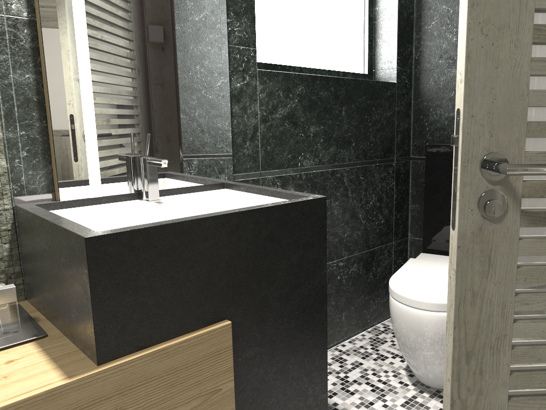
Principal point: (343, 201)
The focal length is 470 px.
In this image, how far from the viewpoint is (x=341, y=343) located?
2.79 m

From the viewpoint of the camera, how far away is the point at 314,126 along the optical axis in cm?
241

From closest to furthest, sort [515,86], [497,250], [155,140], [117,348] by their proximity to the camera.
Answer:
1. [515,86]
2. [497,250]
3. [117,348]
4. [155,140]

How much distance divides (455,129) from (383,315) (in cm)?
224

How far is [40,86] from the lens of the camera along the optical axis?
1.51 meters

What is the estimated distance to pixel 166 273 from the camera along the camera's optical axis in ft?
4.07

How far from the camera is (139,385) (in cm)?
120

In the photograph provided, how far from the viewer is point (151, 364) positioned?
3.98 feet

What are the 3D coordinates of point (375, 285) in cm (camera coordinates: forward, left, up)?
(297, -21, -53)

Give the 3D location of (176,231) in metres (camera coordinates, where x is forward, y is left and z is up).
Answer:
(1.24, 0.45, -0.08)

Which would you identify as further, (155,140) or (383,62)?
(383,62)

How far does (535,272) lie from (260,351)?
900 millimetres

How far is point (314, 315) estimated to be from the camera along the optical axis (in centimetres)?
168

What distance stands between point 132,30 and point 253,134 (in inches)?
26.0

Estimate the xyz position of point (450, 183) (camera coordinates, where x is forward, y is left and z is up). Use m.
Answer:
(2.76, -0.64, 0.11)

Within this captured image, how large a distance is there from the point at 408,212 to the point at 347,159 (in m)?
0.73

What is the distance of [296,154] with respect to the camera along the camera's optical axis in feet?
7.70

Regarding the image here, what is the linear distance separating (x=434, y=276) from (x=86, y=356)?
5.30 ft

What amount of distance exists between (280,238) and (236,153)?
0.71m

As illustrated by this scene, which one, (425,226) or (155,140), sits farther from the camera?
(425,226)

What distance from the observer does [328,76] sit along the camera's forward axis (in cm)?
244

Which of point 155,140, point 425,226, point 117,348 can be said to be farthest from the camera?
point 425,226
